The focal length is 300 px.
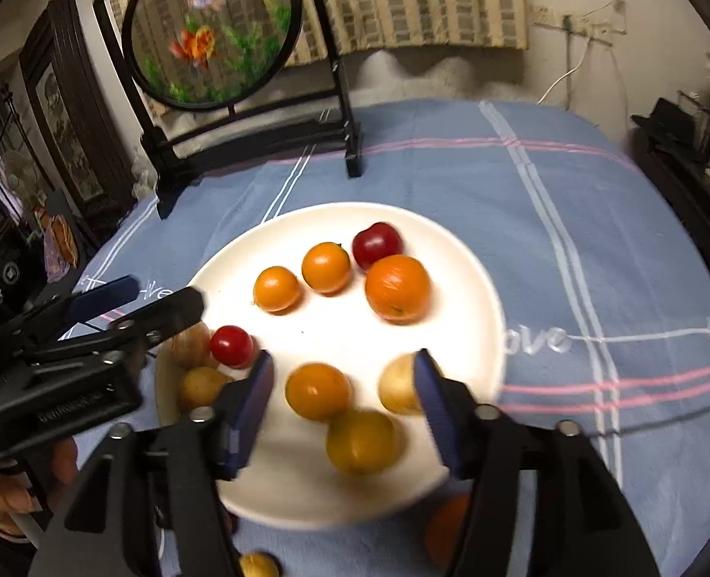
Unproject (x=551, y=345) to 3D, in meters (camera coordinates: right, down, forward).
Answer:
(0.136, 0.040, 0.169)

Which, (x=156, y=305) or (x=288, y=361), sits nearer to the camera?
(x=156, y=305)

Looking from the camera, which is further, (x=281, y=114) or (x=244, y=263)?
(x=281, y=114)

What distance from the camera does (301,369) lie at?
6.52 inches

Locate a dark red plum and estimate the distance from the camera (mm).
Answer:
[377,244], 213 mm

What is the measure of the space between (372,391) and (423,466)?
0.207 feet

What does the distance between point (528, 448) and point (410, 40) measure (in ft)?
3.17

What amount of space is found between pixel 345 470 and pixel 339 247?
0.16 m

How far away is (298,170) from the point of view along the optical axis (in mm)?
407

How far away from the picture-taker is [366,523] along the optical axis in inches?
5.20

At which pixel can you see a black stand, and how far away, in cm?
(264, 139), 39.9 cm

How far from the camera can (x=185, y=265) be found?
308mm

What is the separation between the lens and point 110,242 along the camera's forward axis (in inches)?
15.55

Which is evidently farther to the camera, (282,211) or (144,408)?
(282,211)

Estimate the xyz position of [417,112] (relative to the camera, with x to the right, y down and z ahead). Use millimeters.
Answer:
(111, -303, 439)

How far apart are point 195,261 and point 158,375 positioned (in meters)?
0.16

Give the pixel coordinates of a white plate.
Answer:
[464,274]

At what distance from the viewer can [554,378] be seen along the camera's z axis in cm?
15.6

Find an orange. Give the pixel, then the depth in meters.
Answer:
(317, 390), 0.155 meters

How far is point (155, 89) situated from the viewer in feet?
1.03

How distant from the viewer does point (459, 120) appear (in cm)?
39.0

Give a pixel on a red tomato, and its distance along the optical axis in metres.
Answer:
[231,346], 0.195 metres
